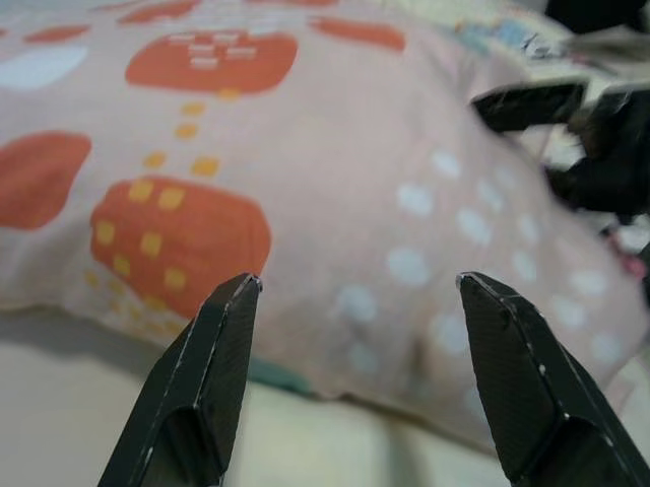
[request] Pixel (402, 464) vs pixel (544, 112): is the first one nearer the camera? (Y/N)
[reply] Y
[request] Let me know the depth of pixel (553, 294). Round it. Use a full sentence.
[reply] From where the picture was taken, pixel (553, 294) is about 18 cm away.
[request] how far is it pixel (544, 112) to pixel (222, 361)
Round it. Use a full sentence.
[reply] As the crow flies, pixel (544, 112) to pixel (222, 361) is 22 cm.
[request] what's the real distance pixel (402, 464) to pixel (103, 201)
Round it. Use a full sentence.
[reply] Going straight from pixel (402, 464) to pixel (103, 201) covers 16 cm.
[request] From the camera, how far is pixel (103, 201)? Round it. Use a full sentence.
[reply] Looking through the camera, pixel (103, 201) is about 17 cm away.
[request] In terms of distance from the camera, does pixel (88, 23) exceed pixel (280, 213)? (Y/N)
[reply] Y
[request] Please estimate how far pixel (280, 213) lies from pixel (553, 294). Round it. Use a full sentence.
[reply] Going straight from pixel (280, 213) to pixel (553, 294) covers 12 cm.
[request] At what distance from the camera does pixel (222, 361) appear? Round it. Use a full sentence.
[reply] In camera coordinates, pixel (222, 361) has a depth of 8 cm.
